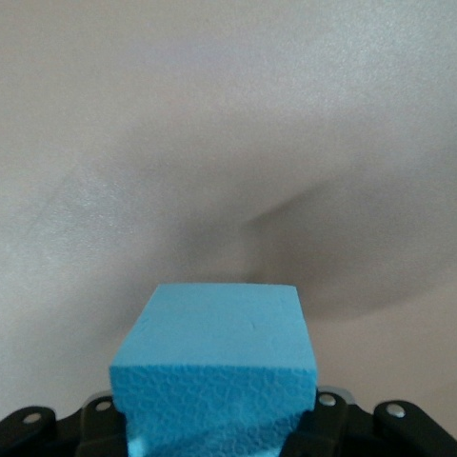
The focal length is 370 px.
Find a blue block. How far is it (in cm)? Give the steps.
Location: (214, 370)
Endpoints: (109, 370), (316, 370)
Size in pixels = 316 - 109 = 207 px
True size ~ 5.7 cm
Depth = focal length * true size / size in pixels = 370 * 5.7 / 207 = 10.2 cm
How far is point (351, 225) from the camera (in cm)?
19.7
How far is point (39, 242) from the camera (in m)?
0.218
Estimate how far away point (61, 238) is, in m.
0.216
